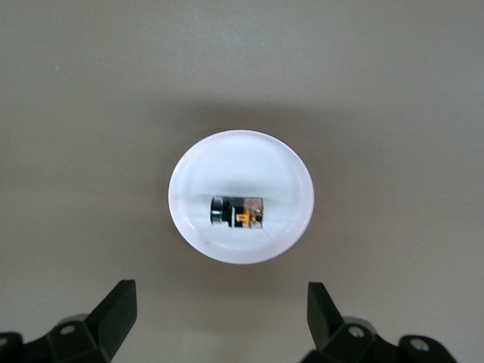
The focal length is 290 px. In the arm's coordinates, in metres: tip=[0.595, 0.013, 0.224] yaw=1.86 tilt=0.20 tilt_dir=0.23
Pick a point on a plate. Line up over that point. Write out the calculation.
Plate: at (242, 163)
Spot straight below the gripper: (235, 174)
Gap right in the image ≈ 0.008 m
Gap up in the image ≈ 0.014 m
Image right, in the arm's axes = (cos(yaw), sin(yaw)) = (cos(1.86), sin(1.86)) = (-0.285, 0.958)
Image up, in the arm's axes = (-sin(yaw), cos(yaw)) = (-0.958, -0.285)
Move = gap right · image right + gap up · image up = 0.008 · (-0.285, 0.958) + 0.014 · (-0.958, -0.285) = (-0.016, 0.004) m
Goal = tip + move = (0.595, 0.013) + (-0.016, 0.004) = (0.579, 0.017) m
Distance to move = √((-0.016)² + 0.004²) = 0.016 m
Lined up already (within 0.02 m)? 0.016 < 0.02, so yes
